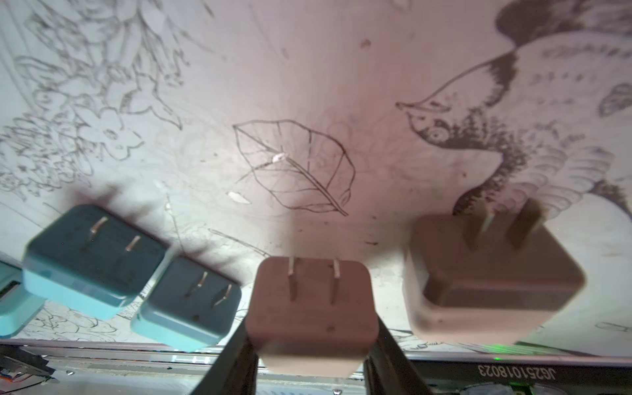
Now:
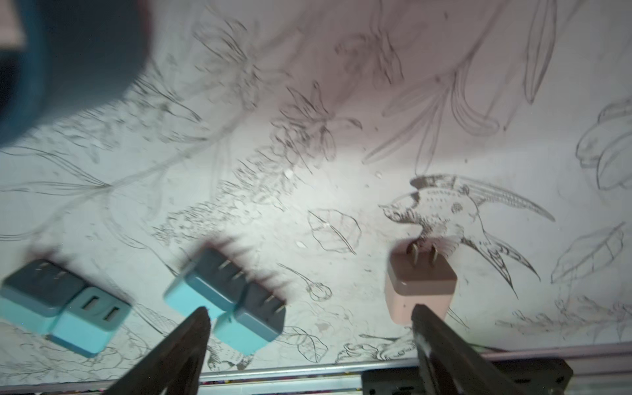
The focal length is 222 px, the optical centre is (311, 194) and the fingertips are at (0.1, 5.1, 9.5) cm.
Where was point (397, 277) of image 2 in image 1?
[428, 264]
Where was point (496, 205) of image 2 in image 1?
out of view
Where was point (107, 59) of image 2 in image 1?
out of view
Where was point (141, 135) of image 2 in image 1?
out of view
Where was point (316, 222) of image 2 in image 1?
[256, 151]
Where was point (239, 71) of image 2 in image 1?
out of view
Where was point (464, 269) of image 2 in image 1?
[575, 245]
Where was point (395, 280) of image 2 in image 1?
[422, 268]
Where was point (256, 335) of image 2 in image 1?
[186, 337]
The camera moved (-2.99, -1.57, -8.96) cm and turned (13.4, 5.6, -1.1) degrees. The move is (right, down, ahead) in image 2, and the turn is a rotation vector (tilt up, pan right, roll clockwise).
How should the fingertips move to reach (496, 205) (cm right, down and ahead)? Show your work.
Match in image 1: out of view, so can't triangulate
Estimated depth ≈ 15.6 cm
Right of the camera = (x - centre x) * depth / focal length = (496 - 311) * 15.6 / 222 = 13.0 cm
Down from the camera = (y - centre y) * depth / focal length = (205 - 194) * 15.6 / 222 = 0.8 cm
Offset = (right, down, depth) - fingertips = (13.0, 0.8, 15.6) - (0.1, 5.1, 9.5) = (12.9, -4.3, 6.1) cm
Between the fingers? no
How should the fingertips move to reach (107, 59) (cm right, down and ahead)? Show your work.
Match in image 1: out of view, so can't triangulate
Estimated depth ≈ 12.5 cm
Right of the camera ≈ -11.6 cm
Down from the camera ≈ -7.1 cm
Offset = (right, down, depth) - fingertips = (-11.6, -7.1, 12.5) - (0.1, 5.1, 9.5) = (-11.7, -12.2, 3.0) cm
Between the fingers? no
